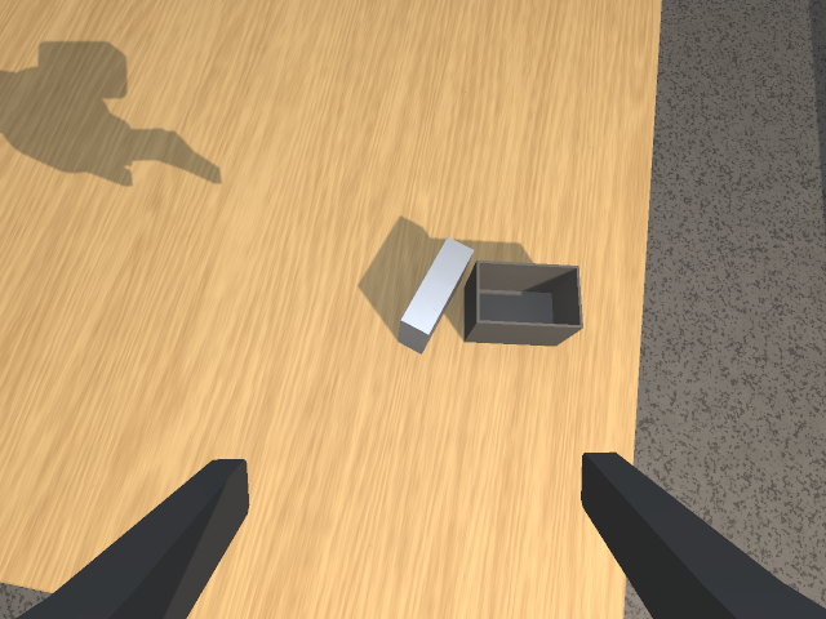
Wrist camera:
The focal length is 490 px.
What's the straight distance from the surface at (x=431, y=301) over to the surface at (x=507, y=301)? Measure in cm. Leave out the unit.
12.4
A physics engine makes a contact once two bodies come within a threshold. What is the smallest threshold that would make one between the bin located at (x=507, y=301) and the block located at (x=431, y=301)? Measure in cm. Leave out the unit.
0.6
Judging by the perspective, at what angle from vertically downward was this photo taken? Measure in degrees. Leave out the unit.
18
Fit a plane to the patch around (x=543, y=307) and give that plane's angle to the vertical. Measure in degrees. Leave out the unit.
90
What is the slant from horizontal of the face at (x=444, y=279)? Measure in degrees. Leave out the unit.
0
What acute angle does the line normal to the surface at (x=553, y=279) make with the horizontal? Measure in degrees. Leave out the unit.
0
